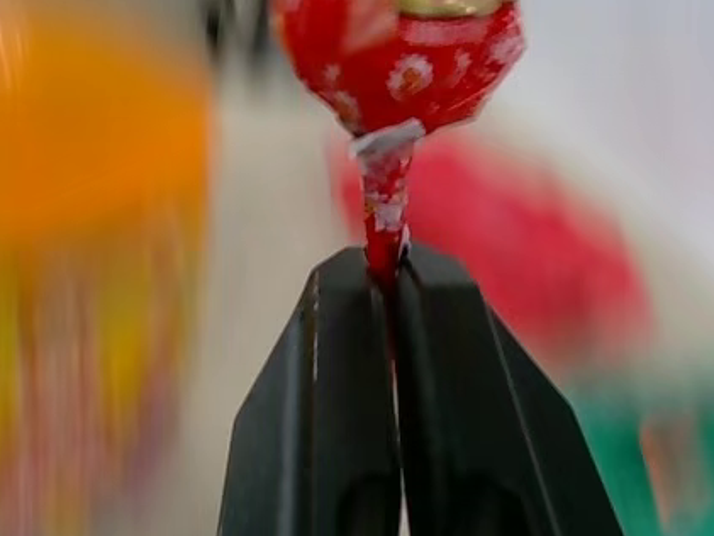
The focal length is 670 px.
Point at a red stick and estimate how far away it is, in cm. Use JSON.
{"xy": [397, 9], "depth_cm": 7.3}
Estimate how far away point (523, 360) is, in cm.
7.0
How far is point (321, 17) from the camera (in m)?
0.075
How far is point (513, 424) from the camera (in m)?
0.064
